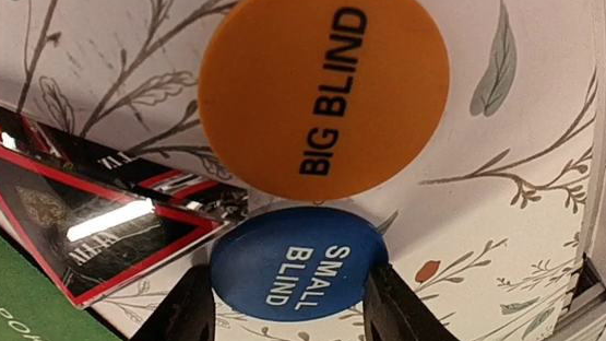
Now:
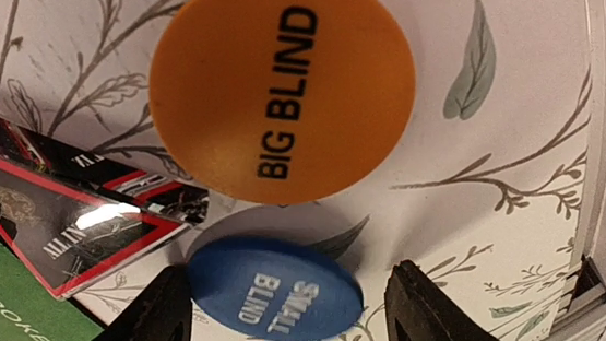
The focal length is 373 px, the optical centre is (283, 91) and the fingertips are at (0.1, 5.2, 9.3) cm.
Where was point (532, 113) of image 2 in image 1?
[546, 110]
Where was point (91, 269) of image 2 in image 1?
[120, 274]
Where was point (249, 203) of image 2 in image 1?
[287, 201]
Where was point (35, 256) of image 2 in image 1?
[59, 262]
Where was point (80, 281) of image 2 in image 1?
[105, 287]
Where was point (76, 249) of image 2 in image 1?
[107, 254]
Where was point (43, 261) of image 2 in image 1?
[67, 268]
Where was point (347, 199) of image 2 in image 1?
[380, 194]
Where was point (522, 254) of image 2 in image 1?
[533, 248]
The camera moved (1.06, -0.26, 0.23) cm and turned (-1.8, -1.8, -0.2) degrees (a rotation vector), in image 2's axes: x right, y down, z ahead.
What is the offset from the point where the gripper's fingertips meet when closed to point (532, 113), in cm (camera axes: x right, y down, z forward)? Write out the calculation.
In image 1: (546, 110)
Lens distortion: too large to triangulate
Depth ≈ 7.4 cm
Right of the camera ≈ 5.8 cm
Down from the camera ≈ 0.5 cm
Offset = (right, down, depth) − fingertips = (5.8, 0.5, 7.4) − (0.1, 5.2, 9.3) = (5.7, -4.7, -1.9) cm
Between the fingers? no
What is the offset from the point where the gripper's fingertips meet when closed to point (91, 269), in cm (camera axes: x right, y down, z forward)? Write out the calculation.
In image 1: (120, 274)
Lens distortion: too large to triangulate
Depth ≈ 7.8 cm
Right of the camera ≈ -4.8 cm
Down from the camera ≈ 4.5 cm
Offset = (right, down, depth) − fingertips = (-4.8, 4.5, 7.8) − (0.1, 5.2, 9.3) = (-4.9, -0.7, -1.5) cm
Between the fingers? maybe
